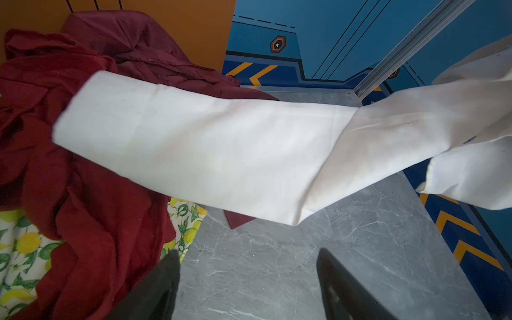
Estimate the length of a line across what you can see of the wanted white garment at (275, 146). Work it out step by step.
Actual span: about 37.7 cm
Endpoints: (66, 148), (452, 146)
Span in pixels = sqrt((452 - 66)^2 + (148 - 146)^2) = 386 px
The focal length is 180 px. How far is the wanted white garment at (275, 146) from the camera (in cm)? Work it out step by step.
Distance = focal length * actual span / span in pixels = 180 * 37.7 / 386 = 17.6 cm
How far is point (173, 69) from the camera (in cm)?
37.7
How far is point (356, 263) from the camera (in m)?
0.40
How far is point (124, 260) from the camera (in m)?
0.19
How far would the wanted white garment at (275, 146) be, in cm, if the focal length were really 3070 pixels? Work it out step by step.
Distance = focal length * actual span / span in pixels = 3070 * 37.7 / 386 = 299.8 cm
